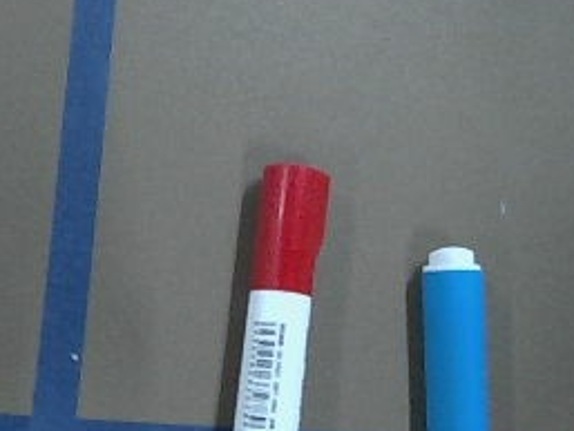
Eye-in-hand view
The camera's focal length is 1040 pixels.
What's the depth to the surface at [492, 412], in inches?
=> 10.6 in from the camera.
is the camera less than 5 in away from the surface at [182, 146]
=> nope
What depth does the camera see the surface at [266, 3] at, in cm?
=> About 26.7 cm.
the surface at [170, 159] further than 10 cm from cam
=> yep
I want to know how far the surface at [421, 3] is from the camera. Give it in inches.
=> Close to 11.0 in.
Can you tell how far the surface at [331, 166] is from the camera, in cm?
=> 26.6 cm from the camera.
